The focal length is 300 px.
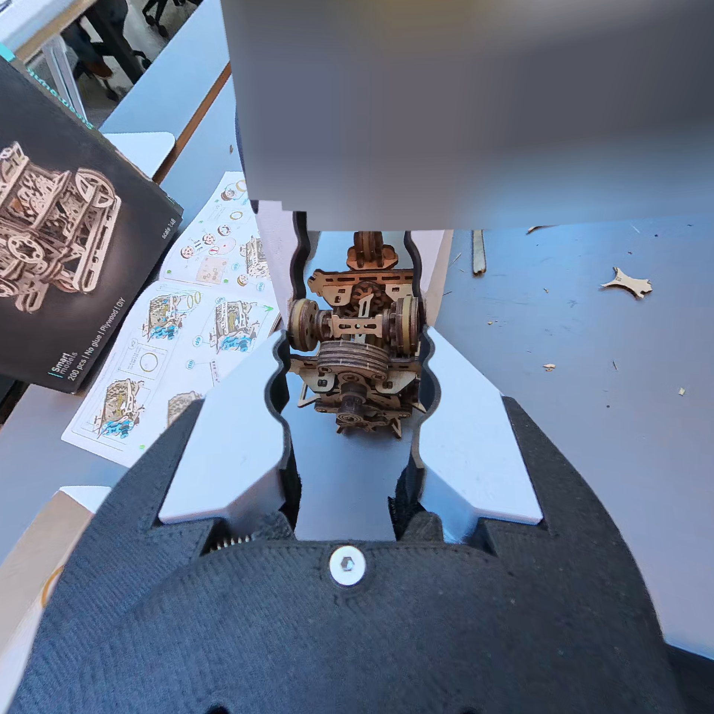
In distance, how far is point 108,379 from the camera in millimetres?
251

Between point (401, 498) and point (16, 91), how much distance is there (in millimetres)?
366

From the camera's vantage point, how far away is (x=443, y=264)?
14.6 cm

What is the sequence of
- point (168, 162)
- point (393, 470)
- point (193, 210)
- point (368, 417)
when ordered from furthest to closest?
point (168, 162), point (193, 210), point (393, 470), point (368, 417)

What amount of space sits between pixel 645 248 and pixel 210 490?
0.298 meters

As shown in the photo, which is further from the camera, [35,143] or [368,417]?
[35,143]

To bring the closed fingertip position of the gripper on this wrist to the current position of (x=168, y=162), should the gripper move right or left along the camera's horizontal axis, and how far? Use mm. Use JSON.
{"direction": "left", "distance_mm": 234}

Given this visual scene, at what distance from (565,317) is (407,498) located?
0.160 m

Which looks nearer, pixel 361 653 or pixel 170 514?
pixel 361 653

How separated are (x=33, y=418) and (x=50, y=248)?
142 millimetres

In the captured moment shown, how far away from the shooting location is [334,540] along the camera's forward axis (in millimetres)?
176

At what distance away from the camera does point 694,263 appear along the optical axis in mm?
203

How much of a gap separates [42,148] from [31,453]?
228 millimetres

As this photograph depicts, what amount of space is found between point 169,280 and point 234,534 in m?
0.289

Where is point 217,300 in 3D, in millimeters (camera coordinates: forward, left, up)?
(259, 120, 49)

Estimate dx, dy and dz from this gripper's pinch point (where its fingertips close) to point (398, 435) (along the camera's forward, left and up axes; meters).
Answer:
(0.035, -0.027, -0.064)

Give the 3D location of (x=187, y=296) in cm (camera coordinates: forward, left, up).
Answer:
(26.6, 15.0, 5.4)

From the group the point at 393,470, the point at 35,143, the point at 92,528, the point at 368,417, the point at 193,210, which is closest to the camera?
the point at 92,528

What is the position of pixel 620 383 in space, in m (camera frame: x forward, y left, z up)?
(0.182, -0.160, -0.016)

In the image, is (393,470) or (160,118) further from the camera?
(160,118)

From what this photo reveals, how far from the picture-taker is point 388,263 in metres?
0.179

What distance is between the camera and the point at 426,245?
0.458ft

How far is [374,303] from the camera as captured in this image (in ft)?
0.566

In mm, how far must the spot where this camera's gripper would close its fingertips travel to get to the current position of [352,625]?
121

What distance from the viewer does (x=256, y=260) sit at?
0.268 metres

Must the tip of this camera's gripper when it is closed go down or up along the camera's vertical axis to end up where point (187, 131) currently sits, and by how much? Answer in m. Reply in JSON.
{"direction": "up", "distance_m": 0.280}

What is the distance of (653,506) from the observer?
0.513ft
